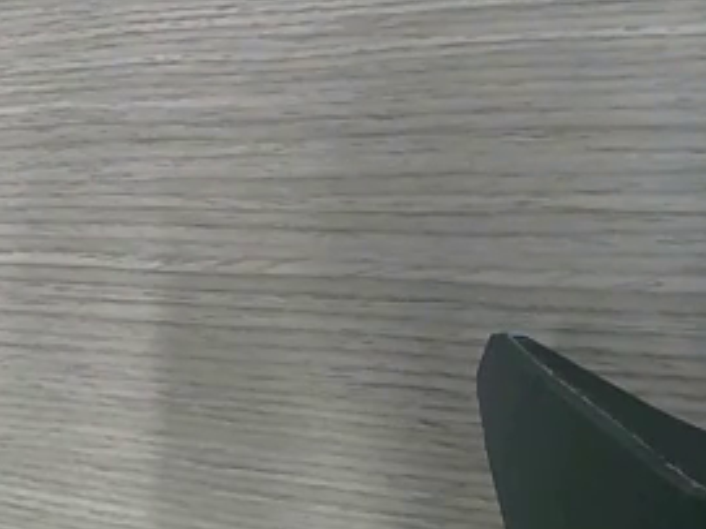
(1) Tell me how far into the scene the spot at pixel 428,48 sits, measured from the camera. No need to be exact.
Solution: 20 centimetres
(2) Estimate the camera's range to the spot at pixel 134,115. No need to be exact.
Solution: 22 centimetres
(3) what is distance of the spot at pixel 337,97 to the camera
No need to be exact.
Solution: 21 centimetres
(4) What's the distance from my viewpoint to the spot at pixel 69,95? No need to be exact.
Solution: 23 centimetres
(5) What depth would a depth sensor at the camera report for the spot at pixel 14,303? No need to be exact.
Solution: 23 centimetres
